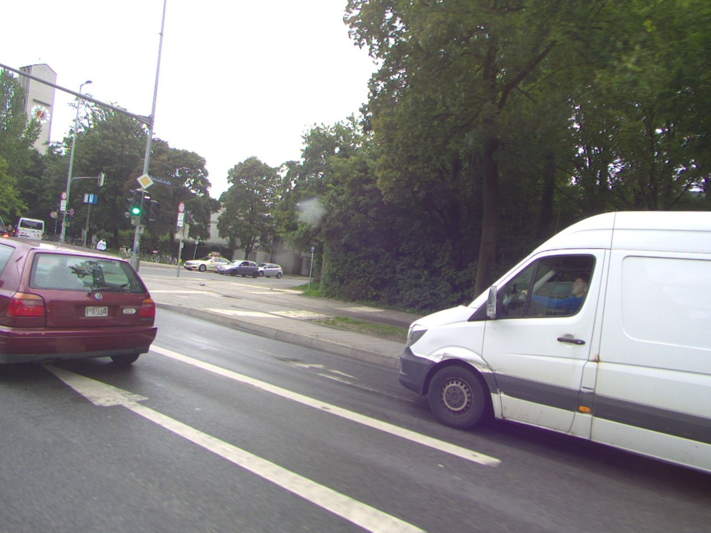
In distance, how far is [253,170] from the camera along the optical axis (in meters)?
51.6

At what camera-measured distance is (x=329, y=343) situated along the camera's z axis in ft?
29.3

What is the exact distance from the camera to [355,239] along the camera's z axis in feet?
62.5

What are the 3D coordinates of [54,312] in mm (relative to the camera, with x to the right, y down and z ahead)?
(-2846, 420, 4293)

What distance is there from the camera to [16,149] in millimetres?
62647

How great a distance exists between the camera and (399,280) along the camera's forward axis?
18928 mm

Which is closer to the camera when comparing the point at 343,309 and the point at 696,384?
the point at 696,384

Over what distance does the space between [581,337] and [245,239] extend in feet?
161

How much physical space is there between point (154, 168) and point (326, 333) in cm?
4248

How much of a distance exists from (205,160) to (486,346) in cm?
5205

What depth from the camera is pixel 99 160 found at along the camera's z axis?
1993 inches

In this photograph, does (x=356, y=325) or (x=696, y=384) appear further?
(x=356, y=325)

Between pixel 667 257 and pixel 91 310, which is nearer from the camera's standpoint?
pixel 667 257

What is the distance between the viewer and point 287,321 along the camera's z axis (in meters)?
11.8

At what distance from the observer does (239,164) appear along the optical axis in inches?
2115

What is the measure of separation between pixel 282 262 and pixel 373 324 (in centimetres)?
4995

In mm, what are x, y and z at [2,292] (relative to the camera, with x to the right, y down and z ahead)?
(-3466, 252, 4487)

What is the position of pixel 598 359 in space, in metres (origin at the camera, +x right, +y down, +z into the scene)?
(2.39, 0.88, 4.17)

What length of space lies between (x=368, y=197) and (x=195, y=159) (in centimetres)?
3750

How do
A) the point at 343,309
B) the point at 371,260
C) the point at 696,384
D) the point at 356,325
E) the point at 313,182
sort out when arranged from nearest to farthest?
1. the point at 696,384
2. the point at 356,325
3. the point at 343,309
4. the point at 371,260
5. the point at 313,182

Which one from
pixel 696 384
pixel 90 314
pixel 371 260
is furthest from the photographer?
pixel 371 260

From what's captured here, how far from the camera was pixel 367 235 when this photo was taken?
21.4 meters

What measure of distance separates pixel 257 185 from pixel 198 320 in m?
41.8
